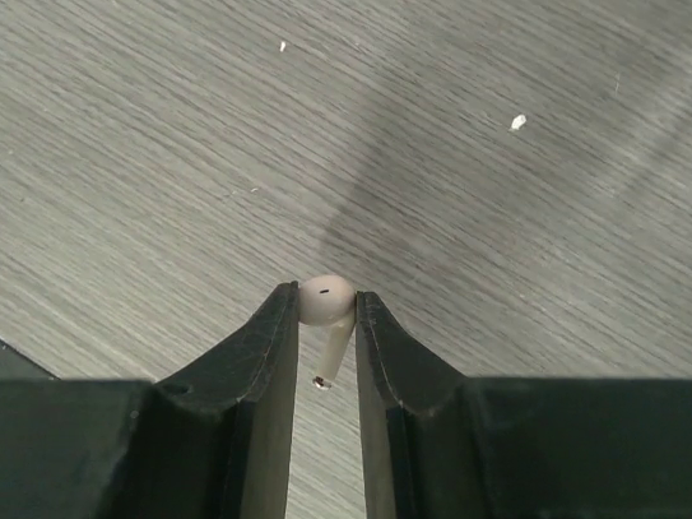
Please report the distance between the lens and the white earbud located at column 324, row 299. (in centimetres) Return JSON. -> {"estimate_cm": 14.4}
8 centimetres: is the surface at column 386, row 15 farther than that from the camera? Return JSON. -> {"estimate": true}
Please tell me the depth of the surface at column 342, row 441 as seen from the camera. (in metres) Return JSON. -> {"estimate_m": 0.200}
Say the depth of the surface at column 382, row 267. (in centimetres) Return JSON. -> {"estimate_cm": 17.8}
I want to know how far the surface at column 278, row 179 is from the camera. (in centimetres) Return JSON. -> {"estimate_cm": 17.6}
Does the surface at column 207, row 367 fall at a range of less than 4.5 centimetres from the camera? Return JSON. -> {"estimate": false}
